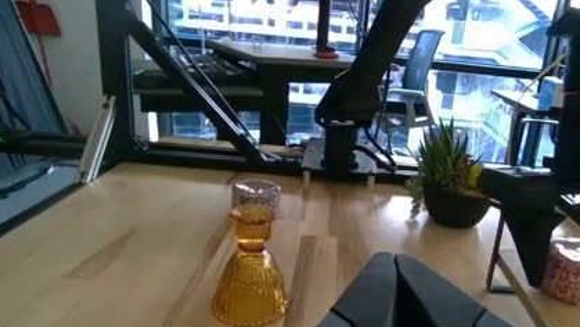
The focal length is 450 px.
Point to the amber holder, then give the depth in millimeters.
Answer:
(249, 276), 388 millimeters

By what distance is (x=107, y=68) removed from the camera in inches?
29.98

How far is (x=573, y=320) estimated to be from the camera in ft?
1.05

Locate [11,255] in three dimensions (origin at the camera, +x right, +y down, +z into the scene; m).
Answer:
(-0.278, 0.094, 0.490)

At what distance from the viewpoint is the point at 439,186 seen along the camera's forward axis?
1.887 ft

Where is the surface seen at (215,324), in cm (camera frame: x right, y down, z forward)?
(-6.2, 13.7, 38.4)

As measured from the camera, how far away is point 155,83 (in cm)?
96.3

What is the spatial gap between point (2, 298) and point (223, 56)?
1.06 m

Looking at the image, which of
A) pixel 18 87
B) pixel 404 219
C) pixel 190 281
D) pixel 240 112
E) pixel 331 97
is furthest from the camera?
pixel 18 87

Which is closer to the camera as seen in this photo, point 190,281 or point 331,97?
point 190,281

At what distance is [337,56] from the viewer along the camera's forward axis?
1.41 m

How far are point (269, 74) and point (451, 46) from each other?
8.467 ft

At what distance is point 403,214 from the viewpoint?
2.072 ft

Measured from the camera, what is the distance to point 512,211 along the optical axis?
0.31 metres

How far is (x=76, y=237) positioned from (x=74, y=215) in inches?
2.63

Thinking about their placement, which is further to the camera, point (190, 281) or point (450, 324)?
point (190, 281)

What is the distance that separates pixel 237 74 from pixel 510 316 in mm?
1021

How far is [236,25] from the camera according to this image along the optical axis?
3445 mm
